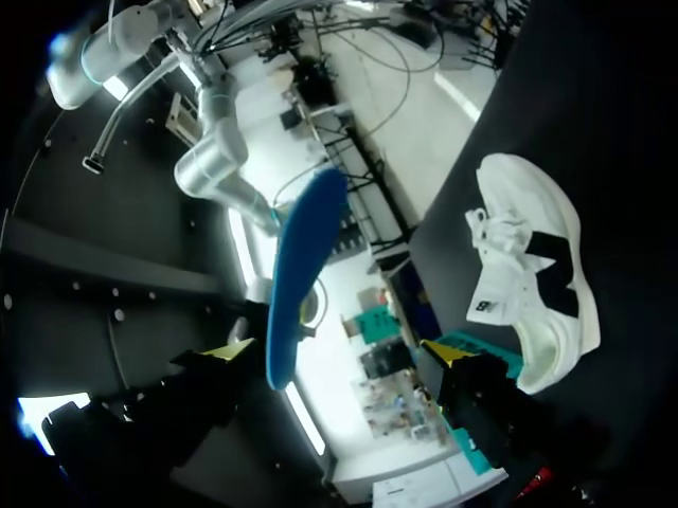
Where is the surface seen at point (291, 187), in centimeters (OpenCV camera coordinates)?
(-79.5, -118.8, 351.3)

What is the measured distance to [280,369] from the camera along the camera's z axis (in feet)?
0.680

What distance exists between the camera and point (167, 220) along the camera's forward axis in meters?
2.613

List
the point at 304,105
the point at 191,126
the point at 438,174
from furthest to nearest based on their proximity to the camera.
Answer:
the point at 304,105
the point at 191,126
the point at 438,174

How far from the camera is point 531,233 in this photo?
0.169m

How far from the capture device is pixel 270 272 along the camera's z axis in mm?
3445

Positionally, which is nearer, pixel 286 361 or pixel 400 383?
pixel 286 361

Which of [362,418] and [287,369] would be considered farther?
[362,418]

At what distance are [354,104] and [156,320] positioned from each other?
13.142 ft

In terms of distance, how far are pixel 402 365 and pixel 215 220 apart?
12.528ft

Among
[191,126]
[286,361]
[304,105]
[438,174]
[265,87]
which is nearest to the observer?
[286,361]

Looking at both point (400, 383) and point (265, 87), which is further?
point (265, 87)

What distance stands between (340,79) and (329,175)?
12.409 feet

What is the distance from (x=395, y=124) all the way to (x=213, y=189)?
224.5 centimetres

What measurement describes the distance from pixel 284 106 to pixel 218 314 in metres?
4.224

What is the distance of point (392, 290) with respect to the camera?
252.8 cm

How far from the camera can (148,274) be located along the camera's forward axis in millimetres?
1673

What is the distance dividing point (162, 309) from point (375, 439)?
3.711 m

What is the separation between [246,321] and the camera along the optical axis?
313 millimetres

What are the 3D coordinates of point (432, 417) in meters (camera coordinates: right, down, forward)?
(1.323, 2.255, 2.408)

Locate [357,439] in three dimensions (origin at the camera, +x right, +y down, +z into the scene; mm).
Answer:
(295, 3026, 2856)

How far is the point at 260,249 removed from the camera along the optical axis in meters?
3.522

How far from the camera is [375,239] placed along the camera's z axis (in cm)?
330.8
